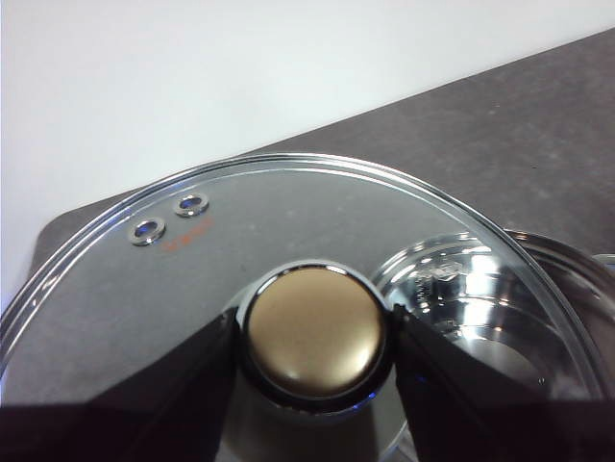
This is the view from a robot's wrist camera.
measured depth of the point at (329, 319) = 11.6 centimeters
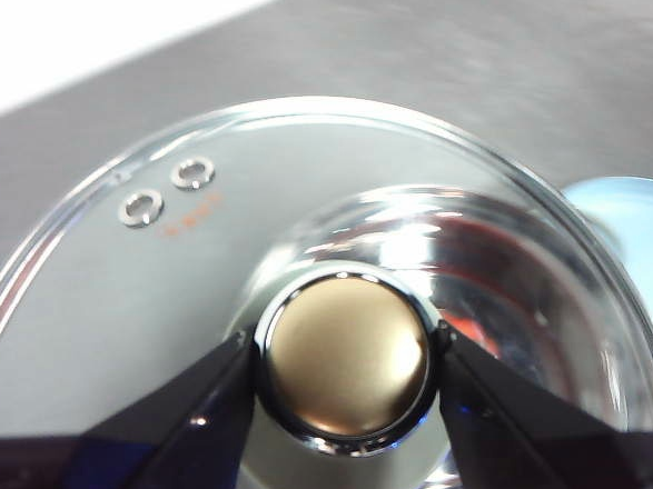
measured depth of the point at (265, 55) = 68.9 centimeters
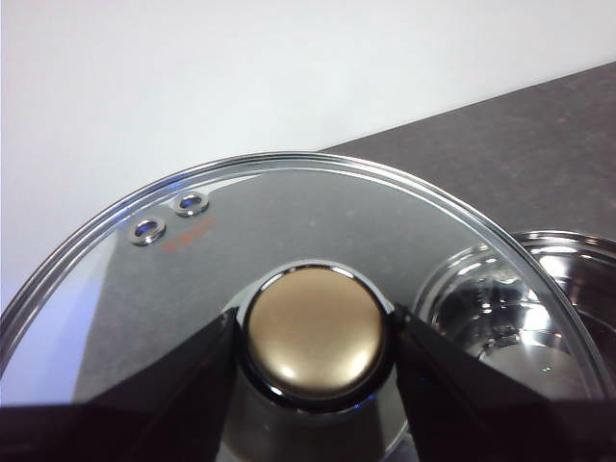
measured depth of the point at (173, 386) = 8.6 centimeters
